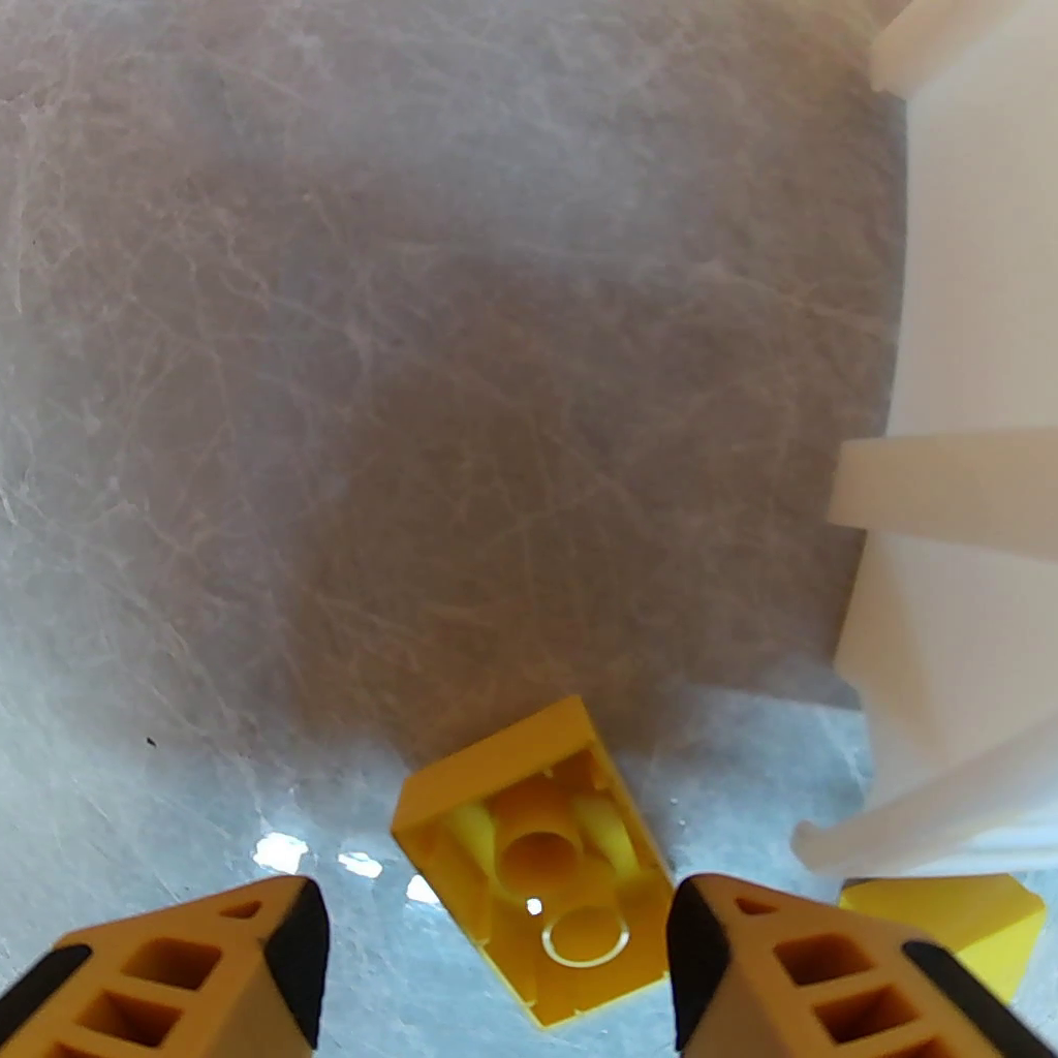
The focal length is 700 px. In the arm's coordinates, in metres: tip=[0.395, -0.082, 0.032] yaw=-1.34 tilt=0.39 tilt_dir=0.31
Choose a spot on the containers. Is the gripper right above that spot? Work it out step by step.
Containers: at (990, 310)
Where the gripper would land: (443, 873)
Gap right in the picture ≈ 0.078 m
Gap up in the picture ≈ 0.082 m
Picture right, in the arm's axes = (cos(yaw), sin(yaw)) = (cos(-1.34), sin(-1.34)) = (0.229, -0.973)
Picture up, in the arm's axes = (-sin(yaw), cos(yaw)) = (0.973, 0.229)
Move = gap right * picture right + gap up * picture up = 0.078 * (0.229, -0.973) + 0.082 * (0.973, 0.229) = (0.098, -0.057) m
New position = tip + move = (0.395, -0.082) + (0.098, -0.057) = (0.493, -0.139) m
Distance to move = sqrt(0.098^2 + (-0.057)^2) = 0.113 m
Lined up (within 0.02 m)? 0.113 >= 0.02, so no
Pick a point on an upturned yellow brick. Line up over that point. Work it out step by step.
Upturned yellow brick: at (535, 868)
Where the gripper would land: (443, 873)
Gap right in the picture ≈ 0.013 m
Gap up in the picture ≈ 0.000 m
Picture right, in the arm's axes = (cos(yaw), sin(yaw)) = (cos(-1.34), sin(-1.34)) = (0.229, -0.973)
Picture up, in the arm's axes = (-sin(yaw), cos(yaw)) = (0.973, 0.229)
Move = gap right * picture right + gap up * picture up = 0.013 * (0.229, -0.973) + 0.000 * (0.973, 0.229) = (0.003, -0.013) m
New position = tip + move = (0.395, -0.082) + (0.003, -0.013) = (0.398, -0.095) m
Distance to move = sqrt(0.003^2 + (-0.013)^2) = 0.013 m
Already lined up (within 0.02 m)? 0.013 < 0.02, so yes
